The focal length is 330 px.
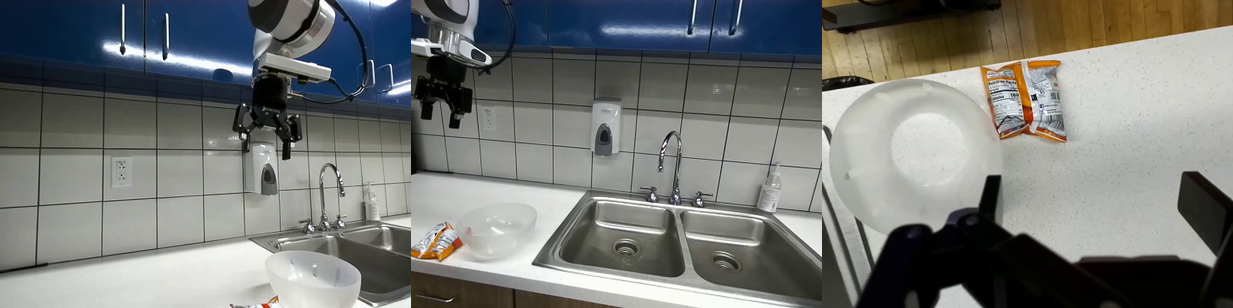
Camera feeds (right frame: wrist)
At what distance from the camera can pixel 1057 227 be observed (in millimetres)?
546

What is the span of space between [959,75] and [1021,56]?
34.99 inches

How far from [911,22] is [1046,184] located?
0.97 metres

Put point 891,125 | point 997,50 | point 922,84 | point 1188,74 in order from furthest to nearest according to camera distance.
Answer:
point 997,50 → point 1188,74 → point 891,125 → point 922,84

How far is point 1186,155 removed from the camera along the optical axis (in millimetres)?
551

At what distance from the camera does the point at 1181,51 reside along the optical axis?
0.51m

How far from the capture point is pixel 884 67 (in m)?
1.22

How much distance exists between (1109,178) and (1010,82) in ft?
0.75

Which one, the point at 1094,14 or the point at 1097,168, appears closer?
the point at 1097,168

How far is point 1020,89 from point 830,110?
0.26 meters

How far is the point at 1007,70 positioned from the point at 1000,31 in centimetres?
89.5

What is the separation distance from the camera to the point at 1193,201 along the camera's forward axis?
14.9 cm

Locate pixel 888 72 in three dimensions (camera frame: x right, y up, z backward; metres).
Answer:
(-0.514, 0.304, -1.225)

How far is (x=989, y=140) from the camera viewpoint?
44.1 centimetres

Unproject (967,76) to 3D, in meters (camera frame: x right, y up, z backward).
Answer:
(-0.083, 0.107, -0.461)

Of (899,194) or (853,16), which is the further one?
(853,16)

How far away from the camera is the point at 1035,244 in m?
0.10

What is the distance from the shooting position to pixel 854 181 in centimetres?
42.5

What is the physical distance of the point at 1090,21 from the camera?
51.73 inches

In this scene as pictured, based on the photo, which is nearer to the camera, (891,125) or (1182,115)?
(891,125)

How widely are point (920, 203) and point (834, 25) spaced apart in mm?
898

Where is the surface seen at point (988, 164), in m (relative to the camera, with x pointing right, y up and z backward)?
(-0.054, -0.014, -0.457)

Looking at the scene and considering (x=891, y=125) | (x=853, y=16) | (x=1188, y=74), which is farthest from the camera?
(x=853, y=16)
